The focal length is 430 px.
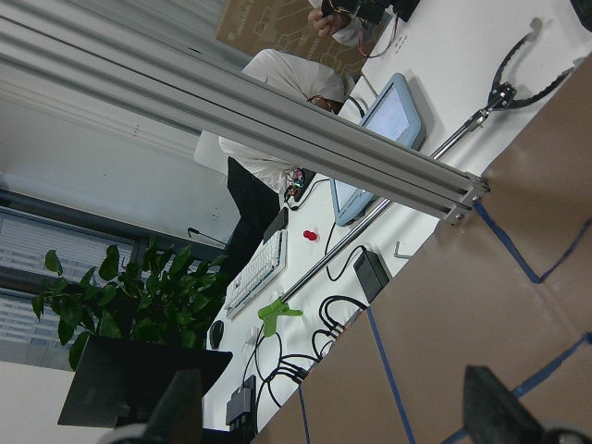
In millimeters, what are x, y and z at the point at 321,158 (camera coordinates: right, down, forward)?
(26, -69, 470)

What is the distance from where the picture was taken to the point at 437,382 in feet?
1.718

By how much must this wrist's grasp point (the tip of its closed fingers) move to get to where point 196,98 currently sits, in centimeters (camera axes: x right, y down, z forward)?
(-10.8, -17.5, 25.0)

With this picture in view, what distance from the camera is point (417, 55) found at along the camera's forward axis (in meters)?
0.923

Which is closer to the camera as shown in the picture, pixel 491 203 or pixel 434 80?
pixel 491 203

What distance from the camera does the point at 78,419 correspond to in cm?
114.3

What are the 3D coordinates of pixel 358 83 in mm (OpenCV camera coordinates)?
(162, -371, 1154)

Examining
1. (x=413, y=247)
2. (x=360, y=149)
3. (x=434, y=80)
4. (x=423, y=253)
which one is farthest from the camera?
(x=434, y=80)

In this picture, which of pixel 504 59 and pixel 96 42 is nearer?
pixel 96 42

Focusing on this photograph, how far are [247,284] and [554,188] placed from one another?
42.07 inches

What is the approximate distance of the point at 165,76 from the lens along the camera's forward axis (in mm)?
393

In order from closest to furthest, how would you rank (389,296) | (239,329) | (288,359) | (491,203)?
(491,203)
(389,296)
(288,359)
(239,329)

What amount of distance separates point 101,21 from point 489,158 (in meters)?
0.549

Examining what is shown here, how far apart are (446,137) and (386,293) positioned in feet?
1.009

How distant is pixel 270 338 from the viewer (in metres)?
1.178

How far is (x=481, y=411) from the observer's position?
130mm

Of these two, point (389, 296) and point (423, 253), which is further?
point (389, 296)

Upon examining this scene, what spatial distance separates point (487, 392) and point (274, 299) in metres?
1.107

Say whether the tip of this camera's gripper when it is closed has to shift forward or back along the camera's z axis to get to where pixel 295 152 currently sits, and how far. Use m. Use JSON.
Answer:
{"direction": "forward", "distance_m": 0.303}

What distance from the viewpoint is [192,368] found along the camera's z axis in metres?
1.006

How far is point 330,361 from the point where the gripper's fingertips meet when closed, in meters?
0.615

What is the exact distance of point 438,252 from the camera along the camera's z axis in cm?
58.3

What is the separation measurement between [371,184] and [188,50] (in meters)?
0.243

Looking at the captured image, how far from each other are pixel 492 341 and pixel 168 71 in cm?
43.3

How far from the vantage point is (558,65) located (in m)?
0.589

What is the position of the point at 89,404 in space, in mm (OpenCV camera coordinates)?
(-526, 461, 1082)

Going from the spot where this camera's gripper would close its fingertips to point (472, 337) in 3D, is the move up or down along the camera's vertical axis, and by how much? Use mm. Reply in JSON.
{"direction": "down", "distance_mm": 75}
